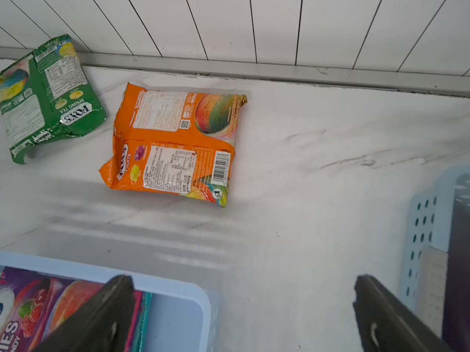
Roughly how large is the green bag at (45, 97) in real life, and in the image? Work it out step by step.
Physical span ≈ 12.8 cm
Edge pixels: (3, 117), (86, 78)
Apparent span = √((86 - 3)² + (117 - 78)²) = 92 px
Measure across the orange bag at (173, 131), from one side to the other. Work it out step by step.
Physical span ≈ 12.1 cm
Edge pixels: (164, 192), (180, 92)
Apparent span = √((180 - 164)² + (192 - 92)²) = 101 px
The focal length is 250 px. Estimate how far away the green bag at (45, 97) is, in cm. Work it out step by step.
Distance = focal length · physical span / apparent span = 250 · 12.8 / 92 = 34.8 cm
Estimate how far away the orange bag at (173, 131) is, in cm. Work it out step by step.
Distance = focal length · physical span / apparent span = 250 · 12.1 / 101 = 30.0 cm
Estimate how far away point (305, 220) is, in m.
0.28
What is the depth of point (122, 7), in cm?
32.8
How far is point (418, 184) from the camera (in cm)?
27.1
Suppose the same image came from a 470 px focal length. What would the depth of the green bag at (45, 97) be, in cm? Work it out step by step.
Distance = focal length · physical span / apparent span = 470 · 12.8 / 92 = 65.4 cm
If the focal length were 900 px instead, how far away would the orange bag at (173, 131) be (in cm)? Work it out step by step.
Distance = focal length · physical span / apparent span = 900 · 12.1 / 101 = 107.8 cm
